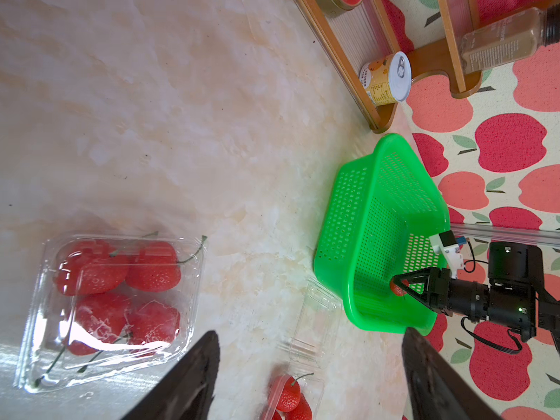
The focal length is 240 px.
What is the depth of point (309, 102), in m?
0.353
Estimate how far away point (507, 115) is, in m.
0.523
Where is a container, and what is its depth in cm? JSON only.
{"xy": [387, 208], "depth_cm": 53.0}
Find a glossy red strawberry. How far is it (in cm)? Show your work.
Position in the image: (95, 269)
Edge pixels: (89, 240), (93, 293)
Size in the image = sqrt((93 - 89)^2 + (293 - 240)^2) = 53 px
True size ≈ 3.7 cm
Distance = focal length * true size / size in the image = 240 * 3.7 / 53 = 16.8 cm
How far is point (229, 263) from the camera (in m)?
0.276
